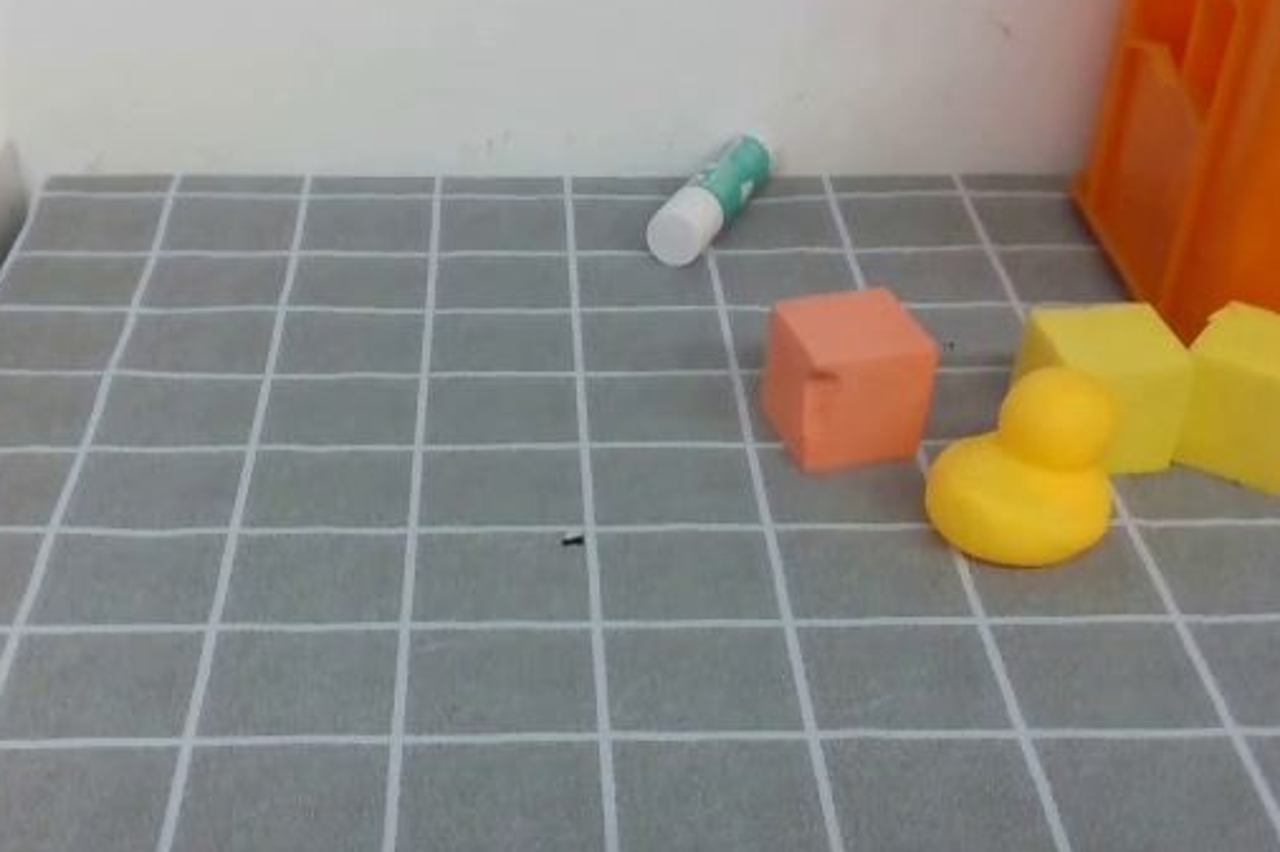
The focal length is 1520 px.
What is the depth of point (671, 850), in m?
0.34
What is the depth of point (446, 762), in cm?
36.0
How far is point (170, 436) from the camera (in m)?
0.46
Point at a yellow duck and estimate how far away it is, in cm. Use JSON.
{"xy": [1018, 496], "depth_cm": 40.4}
